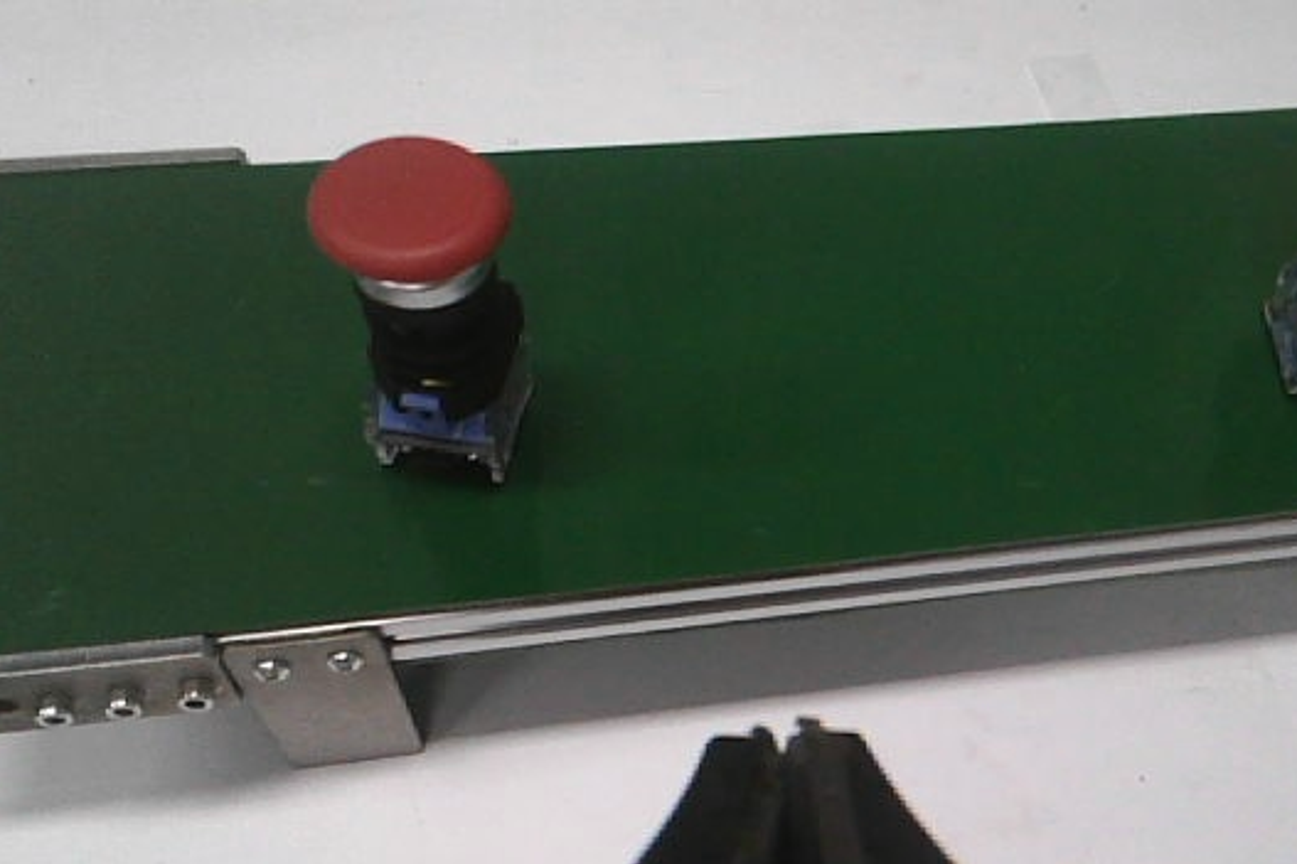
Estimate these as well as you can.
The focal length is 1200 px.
The width across the red button at pixel (412, 208) works out to 3.8 cm.
Seen from the camera, the red button at pixel (412, 208) lies at a depth of 23.7 cm.
